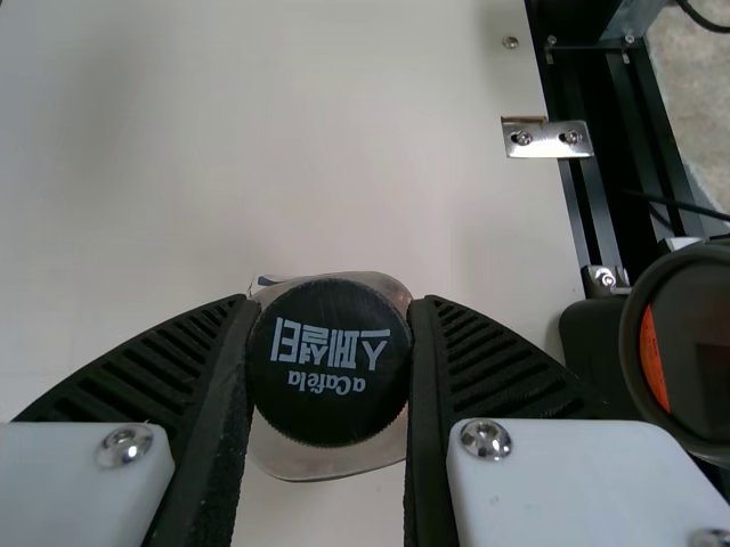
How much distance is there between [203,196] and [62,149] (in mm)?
117

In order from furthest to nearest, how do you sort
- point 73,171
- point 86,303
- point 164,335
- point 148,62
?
1. point 148,62
2. point 73,171
3. point 86,303
4. point 164,335

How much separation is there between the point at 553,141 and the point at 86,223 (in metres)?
0.356

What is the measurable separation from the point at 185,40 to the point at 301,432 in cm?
37.6

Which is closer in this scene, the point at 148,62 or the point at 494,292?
the point at 494,292

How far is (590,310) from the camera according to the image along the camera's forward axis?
0.898ft

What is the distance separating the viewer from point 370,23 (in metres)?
0.381

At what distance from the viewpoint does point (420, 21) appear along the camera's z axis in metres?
0.383

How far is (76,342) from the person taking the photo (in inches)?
11.33

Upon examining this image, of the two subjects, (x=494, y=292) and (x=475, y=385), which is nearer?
(x=475, y=385)

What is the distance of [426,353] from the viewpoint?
0.328ft

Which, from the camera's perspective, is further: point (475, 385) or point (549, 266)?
point (549, 266)

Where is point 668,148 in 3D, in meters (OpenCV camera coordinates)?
(0.245, -0.095, 0.356)

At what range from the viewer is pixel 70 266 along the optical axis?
0.304 m

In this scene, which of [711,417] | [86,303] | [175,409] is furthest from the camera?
[86,303]

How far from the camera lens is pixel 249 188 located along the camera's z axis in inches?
12.87

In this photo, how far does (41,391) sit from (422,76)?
13.95 inches

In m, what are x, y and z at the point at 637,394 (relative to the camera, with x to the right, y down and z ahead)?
(0.136, 0.064, 0.221)

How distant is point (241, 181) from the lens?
328mm

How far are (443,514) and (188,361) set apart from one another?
0.197ft

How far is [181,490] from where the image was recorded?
0.066m

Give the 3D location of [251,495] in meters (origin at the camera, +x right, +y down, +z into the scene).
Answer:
(-0.068, 0.136, 0.263)

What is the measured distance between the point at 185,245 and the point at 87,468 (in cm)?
26.6
